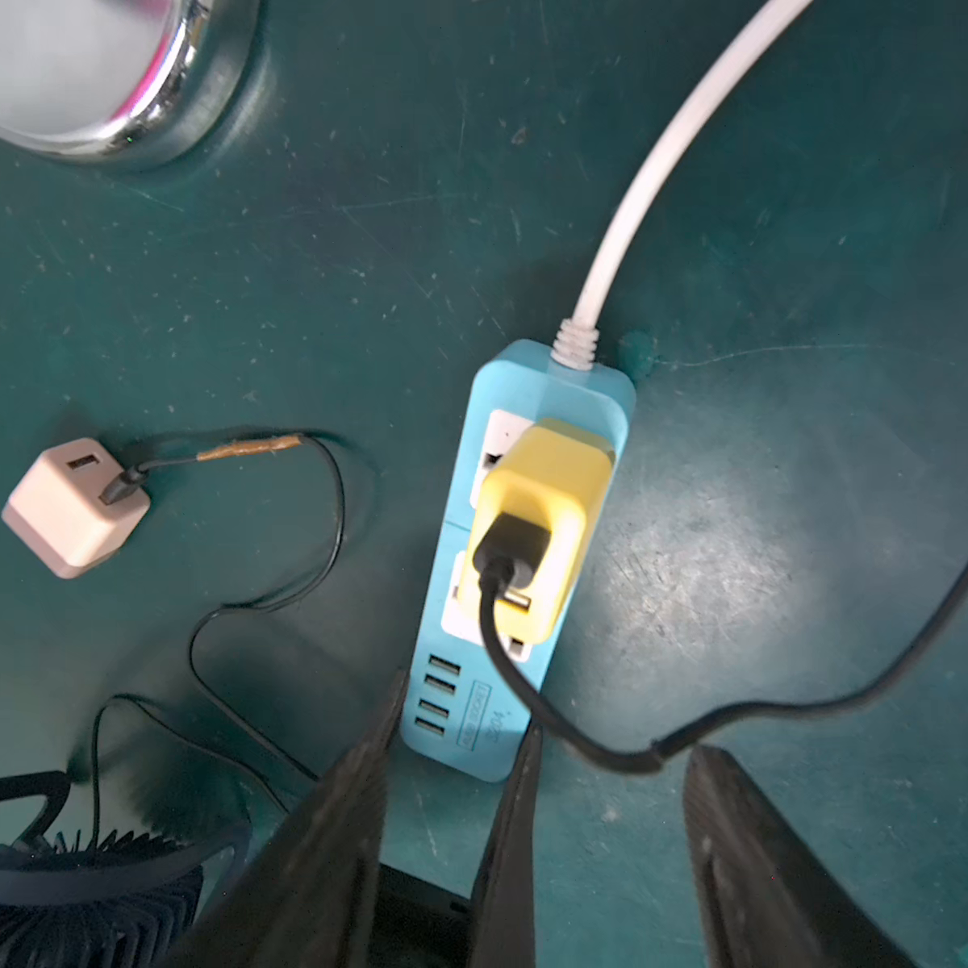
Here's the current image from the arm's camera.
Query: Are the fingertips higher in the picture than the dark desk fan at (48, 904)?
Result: yes
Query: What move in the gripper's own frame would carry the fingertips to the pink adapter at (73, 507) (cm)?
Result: left 19.2 cm, down 2.8 cm and forward 13.8 cm
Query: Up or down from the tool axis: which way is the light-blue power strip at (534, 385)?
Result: up
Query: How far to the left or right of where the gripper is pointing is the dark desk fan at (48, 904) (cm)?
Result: left 20.8 cm
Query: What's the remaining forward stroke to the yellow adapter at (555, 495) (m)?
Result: about 0.051 m
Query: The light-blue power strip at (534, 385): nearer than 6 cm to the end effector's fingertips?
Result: no
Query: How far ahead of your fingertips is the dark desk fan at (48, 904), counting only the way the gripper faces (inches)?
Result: about 2.8 in
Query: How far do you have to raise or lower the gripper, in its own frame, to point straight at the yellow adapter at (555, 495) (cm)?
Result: up 2.6 cm
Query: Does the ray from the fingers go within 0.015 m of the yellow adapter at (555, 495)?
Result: no
